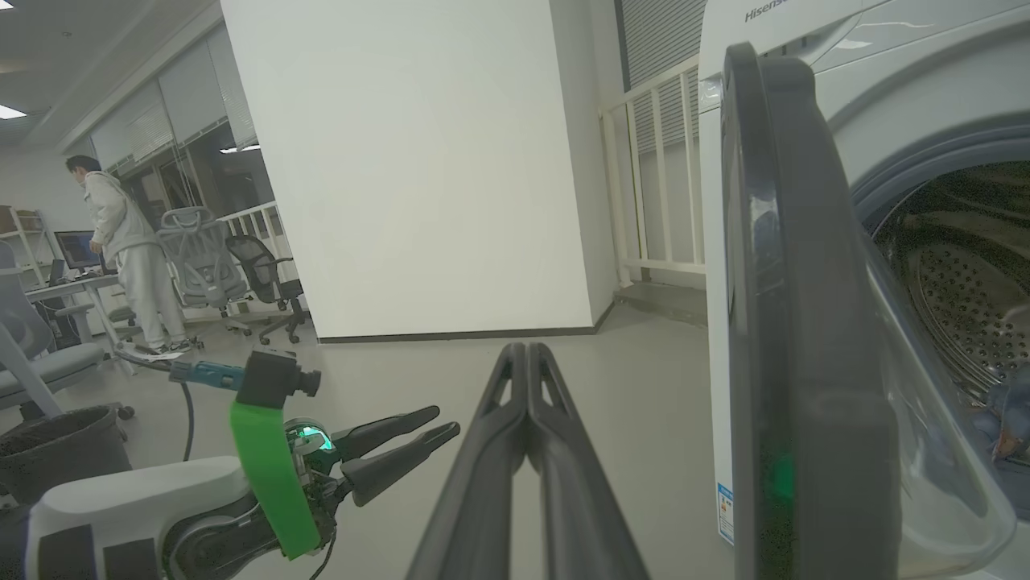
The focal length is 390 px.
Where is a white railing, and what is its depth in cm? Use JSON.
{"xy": [628, 194], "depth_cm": 181.0}
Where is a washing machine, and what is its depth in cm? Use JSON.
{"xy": [917, 63], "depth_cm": 28.7}
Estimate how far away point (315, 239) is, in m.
2.131
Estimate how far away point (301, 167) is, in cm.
200.9
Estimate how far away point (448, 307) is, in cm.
197.2
